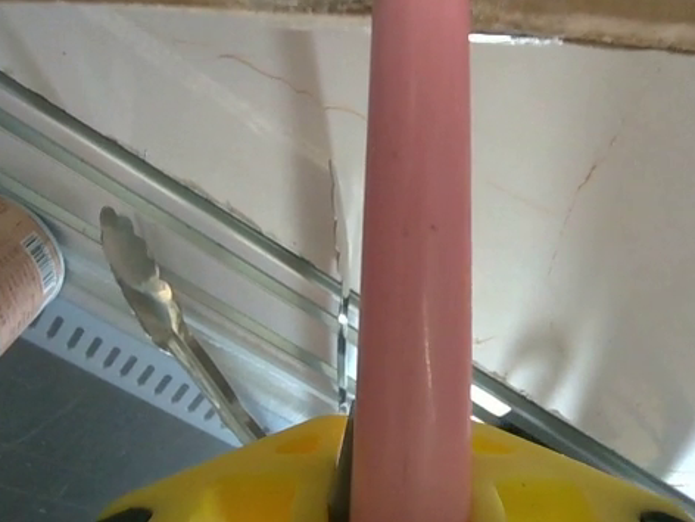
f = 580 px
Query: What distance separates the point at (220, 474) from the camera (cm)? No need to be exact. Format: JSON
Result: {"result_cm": 7}
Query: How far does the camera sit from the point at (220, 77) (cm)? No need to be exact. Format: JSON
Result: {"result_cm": 25}
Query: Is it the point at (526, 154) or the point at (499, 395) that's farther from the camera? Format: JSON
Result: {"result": "point at (499, 395)"}
